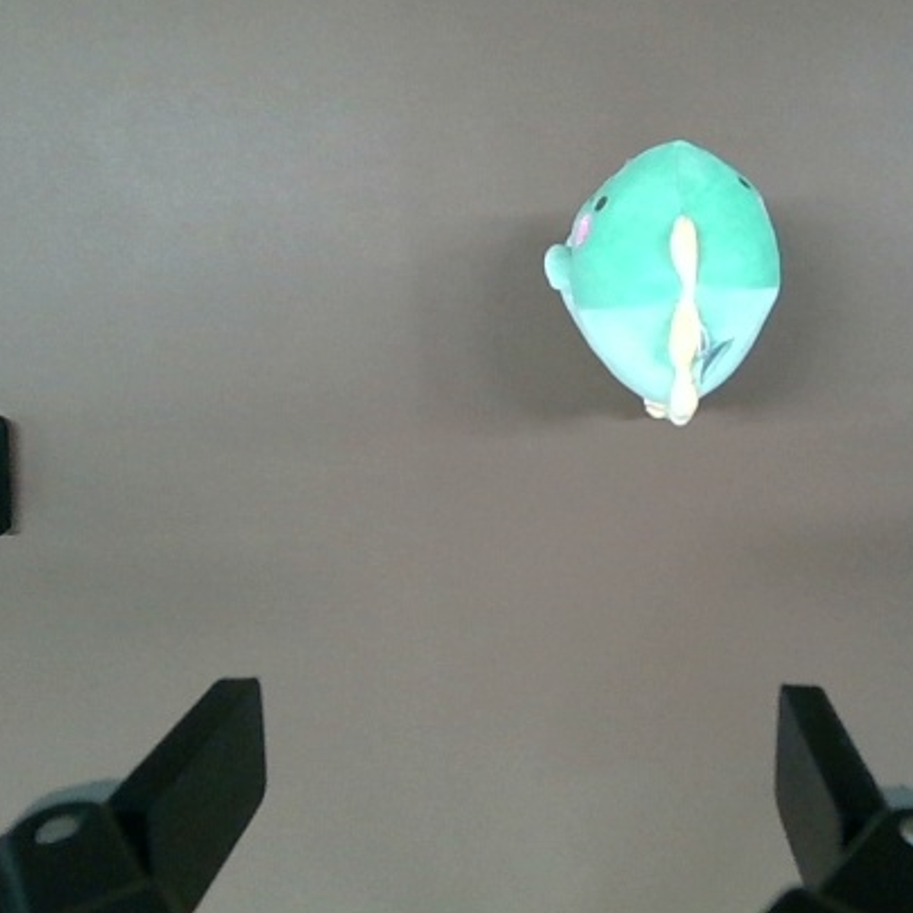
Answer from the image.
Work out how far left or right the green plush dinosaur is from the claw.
right: 0.048 metres
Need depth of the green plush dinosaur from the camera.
approx. 0.397 metres
